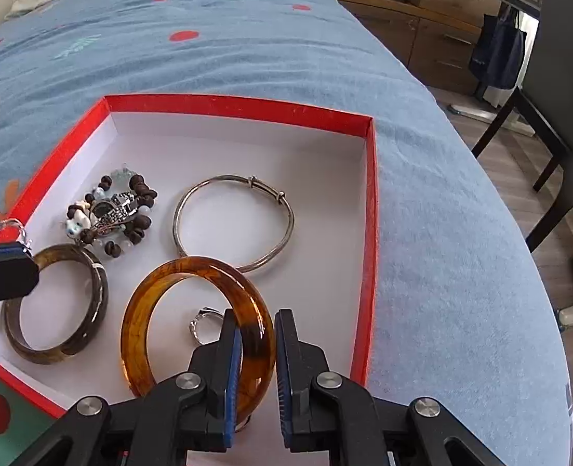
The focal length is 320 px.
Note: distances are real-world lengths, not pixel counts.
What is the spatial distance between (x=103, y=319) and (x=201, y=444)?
0.359 ft

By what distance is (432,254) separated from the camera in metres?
0.182

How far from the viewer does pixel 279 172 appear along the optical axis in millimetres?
207

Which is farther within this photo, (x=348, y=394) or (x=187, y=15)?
(x=187, y=15)

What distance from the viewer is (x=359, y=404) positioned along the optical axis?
0.227 feet

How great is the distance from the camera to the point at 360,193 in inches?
7.44

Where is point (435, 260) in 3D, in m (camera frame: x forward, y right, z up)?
(0.179, 0.091, -0.016)

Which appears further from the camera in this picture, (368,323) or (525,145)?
(525,145)

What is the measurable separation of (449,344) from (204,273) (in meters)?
0.129

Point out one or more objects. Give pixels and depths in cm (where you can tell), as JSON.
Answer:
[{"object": "brown beaded bracelet", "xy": [116, 215]}, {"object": "blue patterned bedspread", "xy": [251, 38], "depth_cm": 37.3}, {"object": "translucent amber resin bangle", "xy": [147, 313]}, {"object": "dark brown bangle", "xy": [64, 345]}, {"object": "plain silver bangle", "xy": [235, 215]}]

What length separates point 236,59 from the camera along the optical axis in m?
0.320

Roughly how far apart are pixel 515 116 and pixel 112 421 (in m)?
1.901

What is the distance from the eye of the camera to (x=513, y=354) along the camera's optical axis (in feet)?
0.476

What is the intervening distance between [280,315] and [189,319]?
61mm

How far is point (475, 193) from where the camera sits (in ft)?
0.751

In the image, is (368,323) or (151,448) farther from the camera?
(368,323)

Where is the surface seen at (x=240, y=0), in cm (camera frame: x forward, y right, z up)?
(55.7, -8.8, 50.4)

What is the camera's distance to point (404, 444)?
0.206 ft
